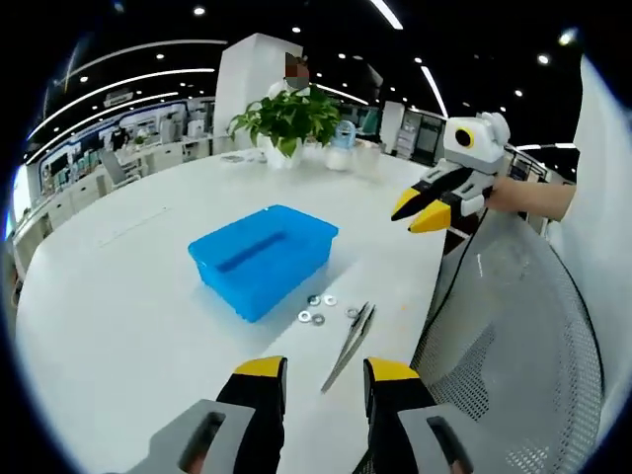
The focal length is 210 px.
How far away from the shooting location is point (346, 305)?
250mm

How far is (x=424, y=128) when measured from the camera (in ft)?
14.706

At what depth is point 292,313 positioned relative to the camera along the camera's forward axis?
0.756 ft

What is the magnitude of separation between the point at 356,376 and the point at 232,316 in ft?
0.489

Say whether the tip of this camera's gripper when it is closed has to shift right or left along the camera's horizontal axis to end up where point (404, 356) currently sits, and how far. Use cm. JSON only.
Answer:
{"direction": "right", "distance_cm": 8.0}

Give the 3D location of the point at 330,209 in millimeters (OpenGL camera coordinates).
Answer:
(7, 108, -469)

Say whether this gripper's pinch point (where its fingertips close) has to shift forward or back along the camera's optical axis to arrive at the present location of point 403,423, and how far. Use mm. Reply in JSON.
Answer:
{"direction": "back", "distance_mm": 67}

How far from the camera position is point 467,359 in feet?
0.568

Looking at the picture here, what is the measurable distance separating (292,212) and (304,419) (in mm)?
279

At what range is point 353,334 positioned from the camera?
8.55 inches

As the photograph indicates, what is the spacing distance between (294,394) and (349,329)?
9.5 centimetres

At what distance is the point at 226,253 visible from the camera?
0.268 meters

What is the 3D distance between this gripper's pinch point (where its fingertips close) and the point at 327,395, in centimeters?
7.9

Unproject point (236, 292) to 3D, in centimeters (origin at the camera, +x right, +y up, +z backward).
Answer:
(-8.4, -3.3, -17.9)

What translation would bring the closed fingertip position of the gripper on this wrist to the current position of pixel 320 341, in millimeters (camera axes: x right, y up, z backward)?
(-11, -29, -90)

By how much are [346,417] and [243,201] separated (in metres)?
0.469

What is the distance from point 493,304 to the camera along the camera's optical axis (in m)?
0.195

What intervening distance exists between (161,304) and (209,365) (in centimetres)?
11.6

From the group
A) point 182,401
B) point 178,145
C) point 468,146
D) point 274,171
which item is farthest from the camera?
point 178,145

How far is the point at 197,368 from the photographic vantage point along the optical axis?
154 mm

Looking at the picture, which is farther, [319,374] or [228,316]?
[228,316]

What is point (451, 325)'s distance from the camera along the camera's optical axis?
229 mm

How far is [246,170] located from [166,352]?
693 millimetres

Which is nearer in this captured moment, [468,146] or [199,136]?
[468,146]

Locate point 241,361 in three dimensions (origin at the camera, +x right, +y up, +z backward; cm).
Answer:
(-8.3, -10.2, -17.2)

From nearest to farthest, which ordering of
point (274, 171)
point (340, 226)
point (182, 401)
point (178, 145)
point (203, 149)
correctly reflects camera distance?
point (182, 401) < point (340, 226) < point (274, 171) < point (178, 145) < point (203, 149)

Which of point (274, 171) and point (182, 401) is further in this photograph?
point (274, 171)
